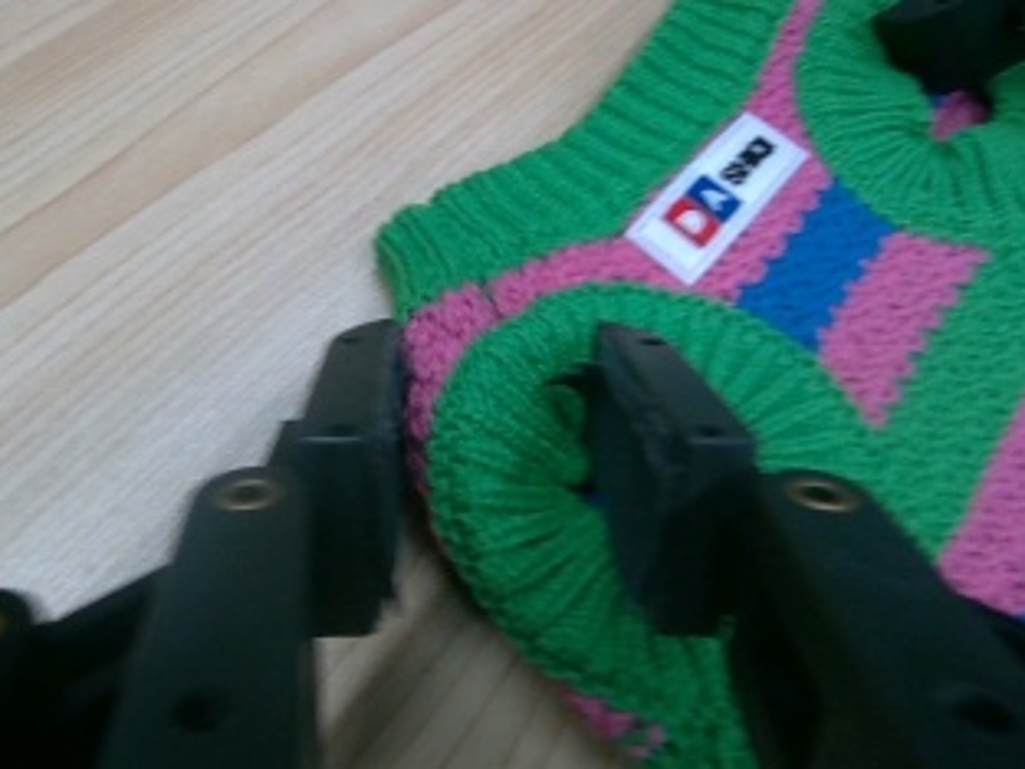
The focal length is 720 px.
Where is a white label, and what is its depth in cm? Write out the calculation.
Position in the image: (701, 211)
Edge pixels: (688, 168), (748, 223)
Size in pixels = √((748 - 688)² + (223 - 168)²) = 81 px
Real size ≈ 1.4 cm
Depth = focal length × real size / size in pixels = 720 × 1.4 / 81 = 12.4 cm
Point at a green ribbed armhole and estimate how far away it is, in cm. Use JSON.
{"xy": [553, 202], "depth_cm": 11.4}
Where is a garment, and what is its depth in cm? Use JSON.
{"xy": [905, 323], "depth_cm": 10.9}
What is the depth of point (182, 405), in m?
0.114
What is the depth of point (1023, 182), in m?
0.122
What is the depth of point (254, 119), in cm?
13.7
